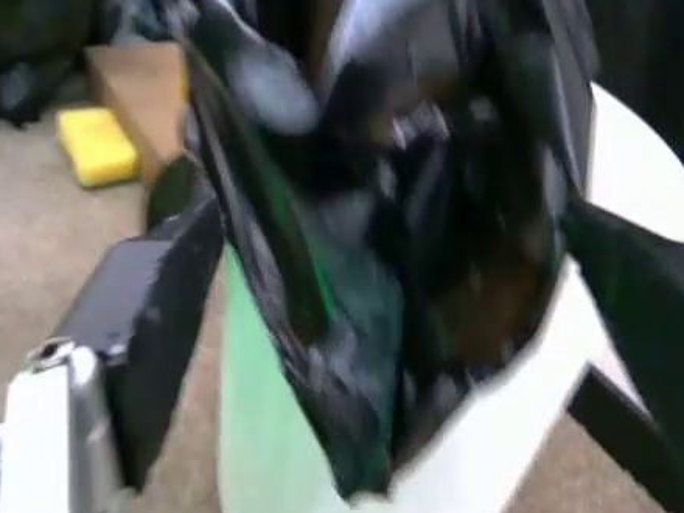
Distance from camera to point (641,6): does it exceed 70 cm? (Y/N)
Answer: N
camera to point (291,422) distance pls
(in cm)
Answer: 26.8 cm
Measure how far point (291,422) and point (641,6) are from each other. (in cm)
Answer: 35.4 cm
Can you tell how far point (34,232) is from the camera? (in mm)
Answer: 529 mm
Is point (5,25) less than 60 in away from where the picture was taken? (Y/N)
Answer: Y
